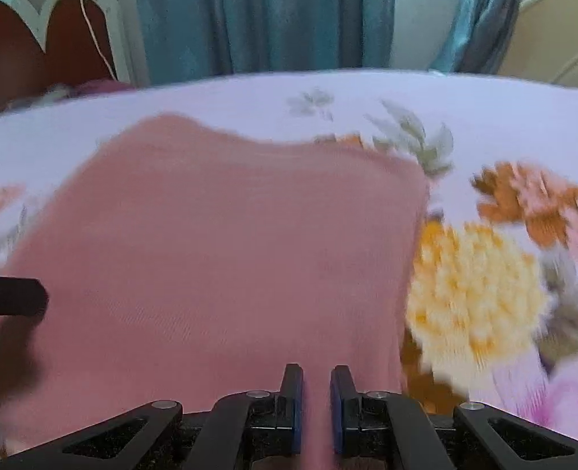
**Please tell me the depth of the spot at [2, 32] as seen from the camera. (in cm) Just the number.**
138

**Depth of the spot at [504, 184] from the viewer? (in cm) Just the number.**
31

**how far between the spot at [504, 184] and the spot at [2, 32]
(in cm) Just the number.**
197

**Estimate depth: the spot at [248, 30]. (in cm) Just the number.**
125

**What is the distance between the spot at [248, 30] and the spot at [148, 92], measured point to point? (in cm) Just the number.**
83

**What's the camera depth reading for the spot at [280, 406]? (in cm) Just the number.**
10

